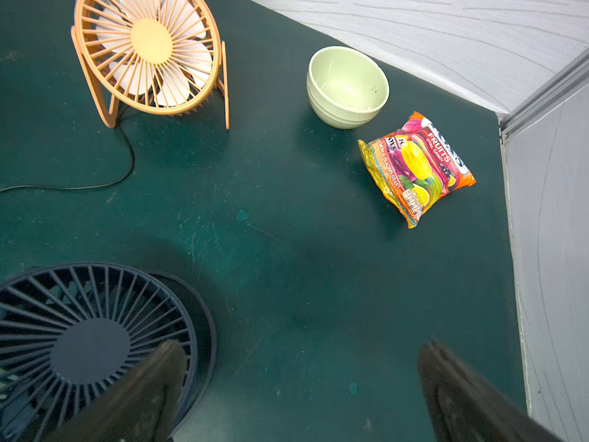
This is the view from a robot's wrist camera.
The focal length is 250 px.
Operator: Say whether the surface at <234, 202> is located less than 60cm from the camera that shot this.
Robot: Yes
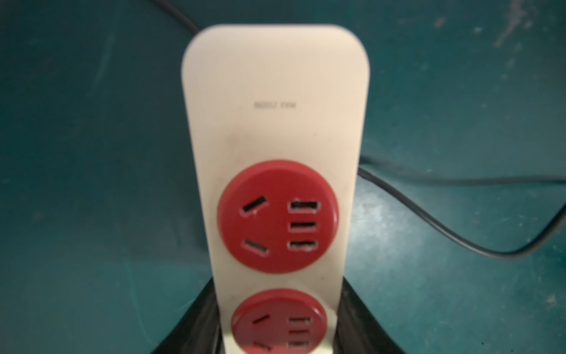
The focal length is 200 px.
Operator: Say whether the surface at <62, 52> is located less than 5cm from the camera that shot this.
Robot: No
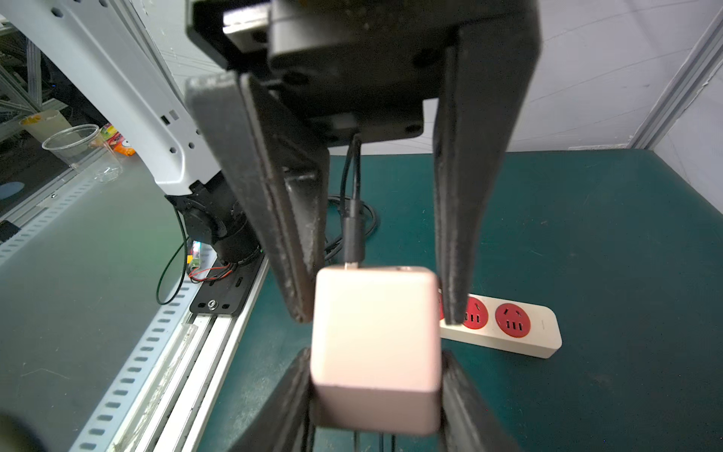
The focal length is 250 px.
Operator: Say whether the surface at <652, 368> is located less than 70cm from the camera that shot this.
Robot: Yes
